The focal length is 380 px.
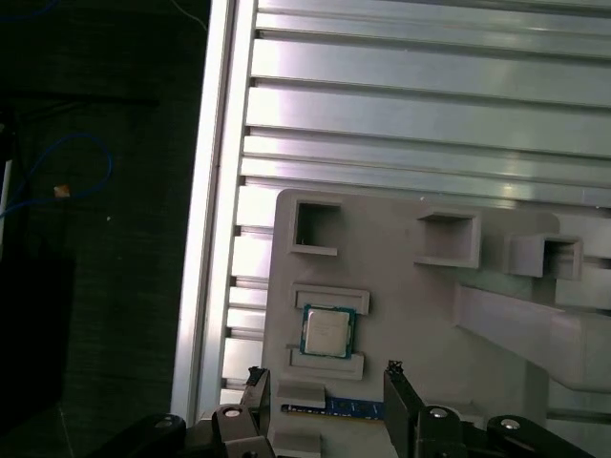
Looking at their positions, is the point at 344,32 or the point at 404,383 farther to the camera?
the point at 344,32

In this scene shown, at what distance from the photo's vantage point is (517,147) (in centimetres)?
29.5

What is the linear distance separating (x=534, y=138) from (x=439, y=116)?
7.7 cm

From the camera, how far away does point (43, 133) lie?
1186 millimetres

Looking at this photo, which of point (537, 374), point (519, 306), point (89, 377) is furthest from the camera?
point (89, 377)

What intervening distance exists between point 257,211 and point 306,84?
0.110 metres

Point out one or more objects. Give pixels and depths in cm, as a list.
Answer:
- grey fixture plate (411, 305): 28.6 cm
- cpu (327, 331): 27.2 cm
- thin green strip (329, 411): 26.1 cm

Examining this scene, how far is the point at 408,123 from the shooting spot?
29.8 cm

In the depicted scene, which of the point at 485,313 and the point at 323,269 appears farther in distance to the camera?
the point at 323,269

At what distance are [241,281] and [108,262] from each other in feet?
3.394

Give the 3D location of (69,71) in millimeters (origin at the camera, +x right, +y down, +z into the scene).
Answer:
(-758, -521, 1195)

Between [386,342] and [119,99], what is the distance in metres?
1.204

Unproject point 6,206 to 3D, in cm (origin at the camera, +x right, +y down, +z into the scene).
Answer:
(-77.5, -7.0, 96.4)

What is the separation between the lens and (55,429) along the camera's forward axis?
1.148 meters

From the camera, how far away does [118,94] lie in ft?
3.906

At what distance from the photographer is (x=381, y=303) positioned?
0.938 ft

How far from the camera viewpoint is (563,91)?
0.972ft

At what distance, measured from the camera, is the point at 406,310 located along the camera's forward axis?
11.24 inches
